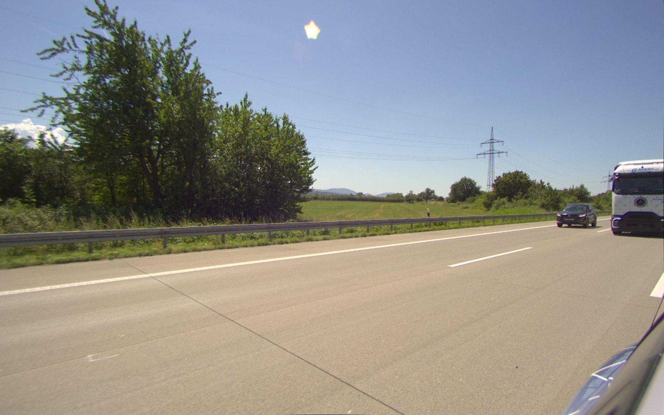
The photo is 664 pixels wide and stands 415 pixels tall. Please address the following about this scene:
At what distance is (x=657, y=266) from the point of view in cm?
840

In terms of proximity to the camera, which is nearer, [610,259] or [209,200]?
[610,259]

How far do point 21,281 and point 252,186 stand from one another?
1456 cm

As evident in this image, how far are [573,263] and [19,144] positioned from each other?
23.4m

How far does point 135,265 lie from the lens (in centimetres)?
841

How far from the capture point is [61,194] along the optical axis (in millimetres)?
19476

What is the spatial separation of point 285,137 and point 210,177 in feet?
17.8

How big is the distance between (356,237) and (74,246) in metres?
10.7

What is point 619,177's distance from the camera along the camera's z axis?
1836 cm

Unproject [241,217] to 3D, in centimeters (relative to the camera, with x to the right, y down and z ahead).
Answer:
(-543, 84, 2156)

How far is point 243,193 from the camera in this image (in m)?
21.8

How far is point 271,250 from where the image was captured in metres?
11.1

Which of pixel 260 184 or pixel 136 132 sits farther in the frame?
pixel 260 184

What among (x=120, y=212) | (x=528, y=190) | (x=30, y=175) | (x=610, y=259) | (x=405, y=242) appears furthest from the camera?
(x=528, y=190)

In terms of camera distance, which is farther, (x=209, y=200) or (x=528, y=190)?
(x=528, y=190)

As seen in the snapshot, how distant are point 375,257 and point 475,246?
15.0ft

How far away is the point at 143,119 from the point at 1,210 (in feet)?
24.6

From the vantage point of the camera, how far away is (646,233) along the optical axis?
17818 mm

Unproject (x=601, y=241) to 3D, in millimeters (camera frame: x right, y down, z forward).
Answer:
(11100, 1471, 13916)

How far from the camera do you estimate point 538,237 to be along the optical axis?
15.4 meters

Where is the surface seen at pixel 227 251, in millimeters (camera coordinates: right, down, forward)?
(-3140, 1454, 10720)

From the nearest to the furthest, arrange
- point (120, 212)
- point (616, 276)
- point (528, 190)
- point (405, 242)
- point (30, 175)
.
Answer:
point (616, 276) → point (405, 242) → point (120, 212) → point (30, 175) → point (528, 190)

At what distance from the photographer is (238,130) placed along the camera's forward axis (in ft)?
75.1
